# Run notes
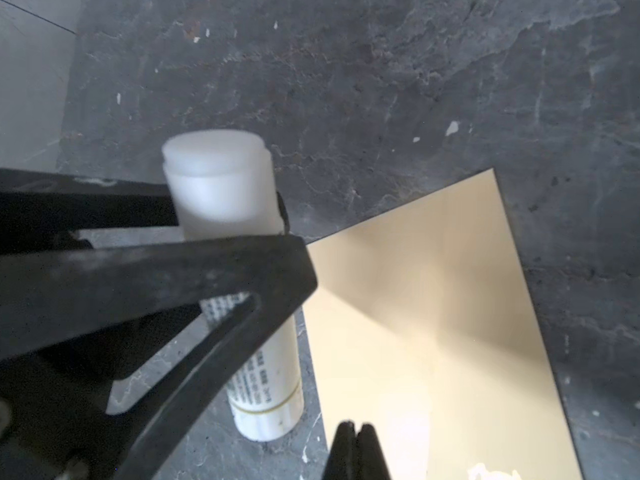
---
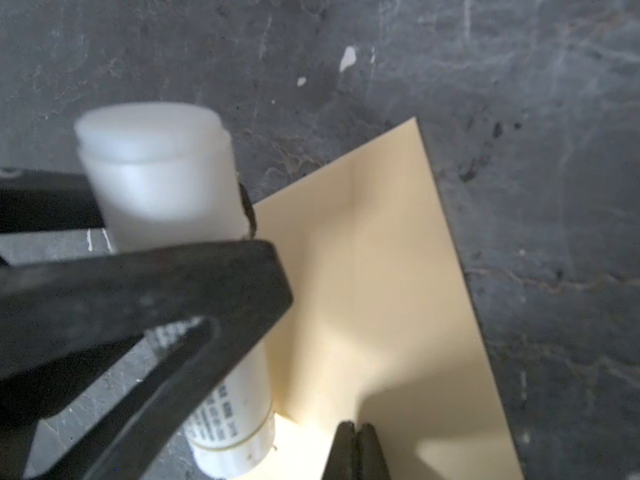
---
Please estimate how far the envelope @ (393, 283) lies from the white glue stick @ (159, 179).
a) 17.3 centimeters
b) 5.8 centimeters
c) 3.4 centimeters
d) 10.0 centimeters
b
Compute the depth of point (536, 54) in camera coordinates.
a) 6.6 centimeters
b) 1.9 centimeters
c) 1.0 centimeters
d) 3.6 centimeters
a
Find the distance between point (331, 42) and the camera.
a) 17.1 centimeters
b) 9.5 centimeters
b
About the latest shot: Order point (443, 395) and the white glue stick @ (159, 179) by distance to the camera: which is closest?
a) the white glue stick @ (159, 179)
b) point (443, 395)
a
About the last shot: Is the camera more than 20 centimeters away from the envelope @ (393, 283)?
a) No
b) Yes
a
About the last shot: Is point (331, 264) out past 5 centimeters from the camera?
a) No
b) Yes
b
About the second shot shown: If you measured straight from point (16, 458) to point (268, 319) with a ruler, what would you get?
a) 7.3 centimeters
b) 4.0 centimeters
a
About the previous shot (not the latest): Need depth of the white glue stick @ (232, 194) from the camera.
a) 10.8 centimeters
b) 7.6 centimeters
b
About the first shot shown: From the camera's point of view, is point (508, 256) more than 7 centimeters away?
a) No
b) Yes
b
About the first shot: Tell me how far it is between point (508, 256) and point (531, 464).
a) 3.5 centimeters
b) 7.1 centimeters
b
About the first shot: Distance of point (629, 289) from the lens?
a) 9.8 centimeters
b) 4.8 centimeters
a
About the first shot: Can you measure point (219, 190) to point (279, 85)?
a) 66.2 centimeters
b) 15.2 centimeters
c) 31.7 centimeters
b
